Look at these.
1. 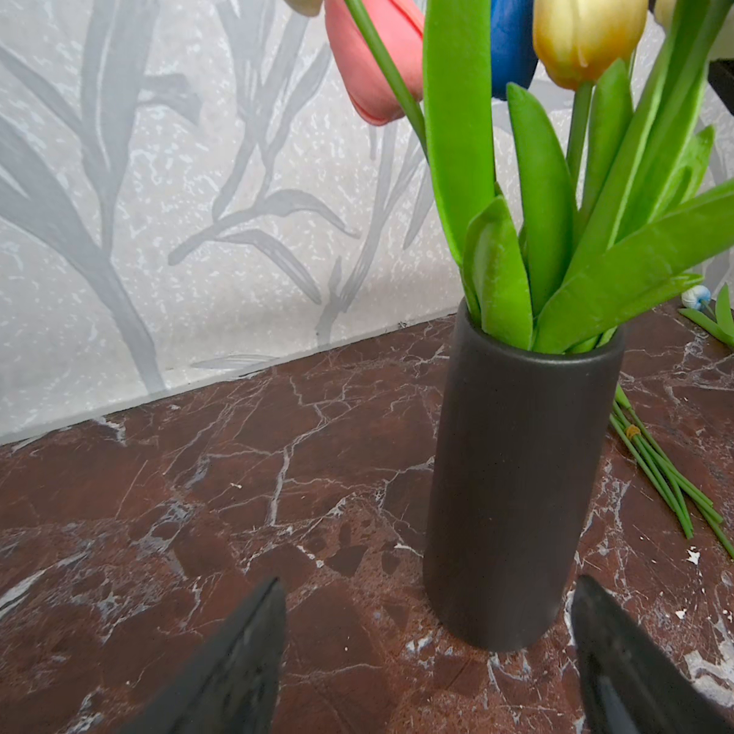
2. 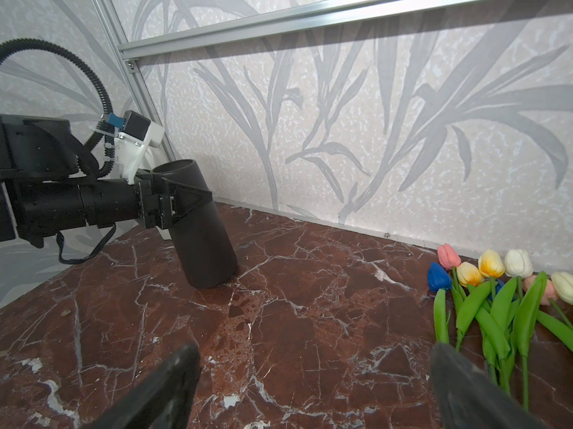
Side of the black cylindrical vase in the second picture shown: left.
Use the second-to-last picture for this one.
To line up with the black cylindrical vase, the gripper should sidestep right.
